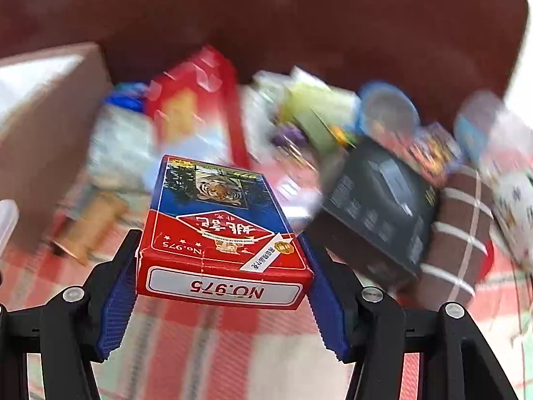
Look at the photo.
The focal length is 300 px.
Q1. The cardboard box at pixel [218, 241] — how wide is it in reality?
A) 30mm
B) 110mm
C) 58mm
A1. C)

Q2. If you measured from the camera, would the cardboard box at pixel [218, 241] or the black box at pixel [377, 212] be closer?
A) the black box
B) the cardboard box
A2. B)

